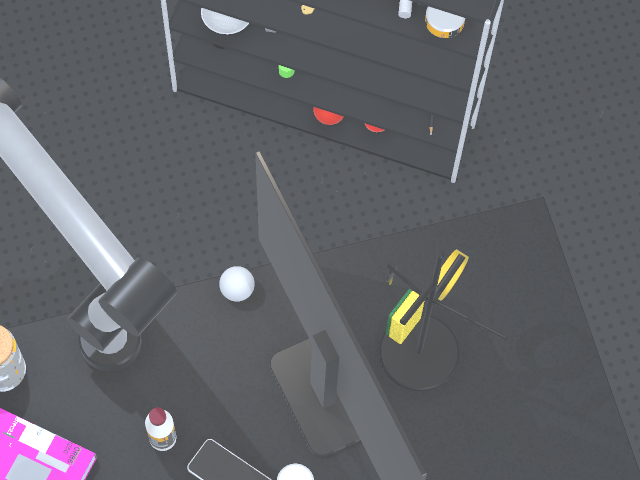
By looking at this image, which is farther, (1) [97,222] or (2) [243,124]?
(2) [243,124]

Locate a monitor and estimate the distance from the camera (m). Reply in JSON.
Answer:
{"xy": [338, 366], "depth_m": 2.954}

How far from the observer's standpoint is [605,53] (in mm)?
4363

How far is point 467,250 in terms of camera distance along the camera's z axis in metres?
3.289

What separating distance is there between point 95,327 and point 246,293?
1.065ft

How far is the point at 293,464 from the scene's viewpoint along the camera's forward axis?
117.98 inches

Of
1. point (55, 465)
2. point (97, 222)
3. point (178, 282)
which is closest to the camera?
point (97, 222)

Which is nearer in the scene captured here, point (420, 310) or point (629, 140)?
point (420, 310)

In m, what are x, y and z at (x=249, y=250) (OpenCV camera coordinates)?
(-0.172, 0.026, 4.136)

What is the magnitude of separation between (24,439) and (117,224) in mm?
1136

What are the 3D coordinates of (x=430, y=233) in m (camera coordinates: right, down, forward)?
(0.215, -0.013, 3.301)

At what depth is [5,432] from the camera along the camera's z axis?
310.0 centimetres

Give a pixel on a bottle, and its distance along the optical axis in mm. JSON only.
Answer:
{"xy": [160, 429], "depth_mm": 3021}

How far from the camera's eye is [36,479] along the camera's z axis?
3.067 meters

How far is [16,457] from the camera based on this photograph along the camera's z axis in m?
3.082

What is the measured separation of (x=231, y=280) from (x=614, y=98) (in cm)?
151.6

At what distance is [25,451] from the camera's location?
10.127 feet

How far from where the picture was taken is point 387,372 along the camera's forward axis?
125.11 inches

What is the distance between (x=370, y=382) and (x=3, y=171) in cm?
174.9
